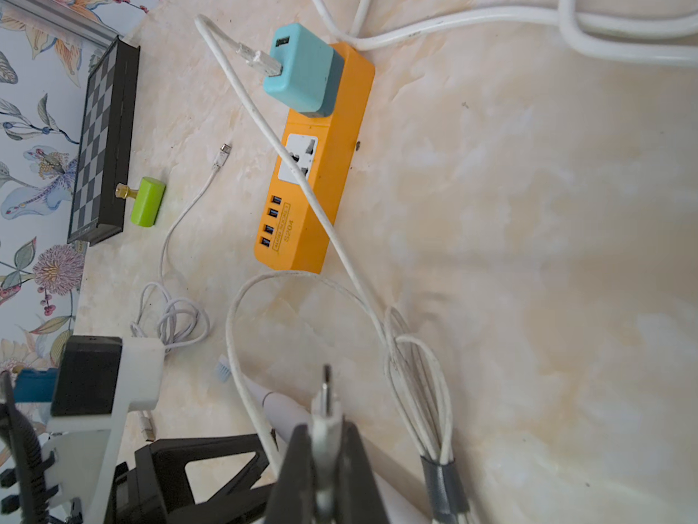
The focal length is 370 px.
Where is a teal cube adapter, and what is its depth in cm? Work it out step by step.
Position in the image: (307, 57)
Opposite edges: (271, 55), (328, 81)
Size in the image = √((328 - 271)² + (81 - 55)²) = 63 px
Physical size ≈ 3.9 cm
Distance from the camera = focal length · physical size / size in the image = 370 · 3.9 / 63 = 22.9 cm
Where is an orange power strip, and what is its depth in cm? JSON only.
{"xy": [318, 140], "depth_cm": 26.2}
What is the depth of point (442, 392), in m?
0.20
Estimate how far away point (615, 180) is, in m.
0.17
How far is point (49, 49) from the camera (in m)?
0.73
